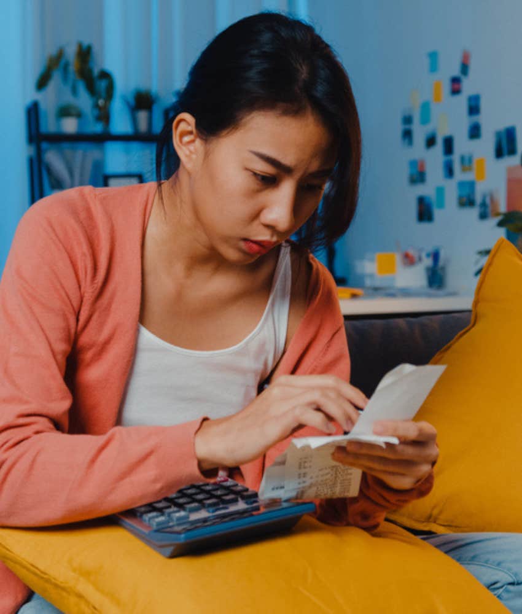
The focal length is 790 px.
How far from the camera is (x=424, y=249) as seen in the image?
3.07 metres

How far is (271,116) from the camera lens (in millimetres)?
891

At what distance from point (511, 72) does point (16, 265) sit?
212cm

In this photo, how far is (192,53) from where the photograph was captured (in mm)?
3584

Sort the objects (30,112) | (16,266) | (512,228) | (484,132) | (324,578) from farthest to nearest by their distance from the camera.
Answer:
(30,112), (484,132), (512,228), (16,266), (324,578)

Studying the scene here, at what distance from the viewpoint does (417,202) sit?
3162mm

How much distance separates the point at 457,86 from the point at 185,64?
1312 millimetres

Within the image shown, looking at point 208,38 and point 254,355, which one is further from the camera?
point 208,38

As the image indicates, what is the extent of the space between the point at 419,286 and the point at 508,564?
2019 mm

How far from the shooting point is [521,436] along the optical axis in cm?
116

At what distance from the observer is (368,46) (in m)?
3.51

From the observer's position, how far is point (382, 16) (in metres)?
3.38

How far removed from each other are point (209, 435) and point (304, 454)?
0.32ft

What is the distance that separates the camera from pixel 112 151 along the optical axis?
3.47 metres

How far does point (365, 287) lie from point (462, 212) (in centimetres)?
45

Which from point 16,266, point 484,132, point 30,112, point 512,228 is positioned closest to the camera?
point 16,266

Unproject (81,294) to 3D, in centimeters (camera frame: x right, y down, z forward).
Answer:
(-21, -1, 92)

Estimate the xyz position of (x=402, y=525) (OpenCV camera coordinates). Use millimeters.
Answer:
(218, 337, 1221)

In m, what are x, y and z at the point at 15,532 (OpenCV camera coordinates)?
(-0.25, 0.23, 0.79)

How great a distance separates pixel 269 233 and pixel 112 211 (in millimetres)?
205

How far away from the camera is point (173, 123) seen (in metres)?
1.02

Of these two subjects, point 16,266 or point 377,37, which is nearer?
point 16,266

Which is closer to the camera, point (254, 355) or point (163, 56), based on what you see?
point (254, 355)
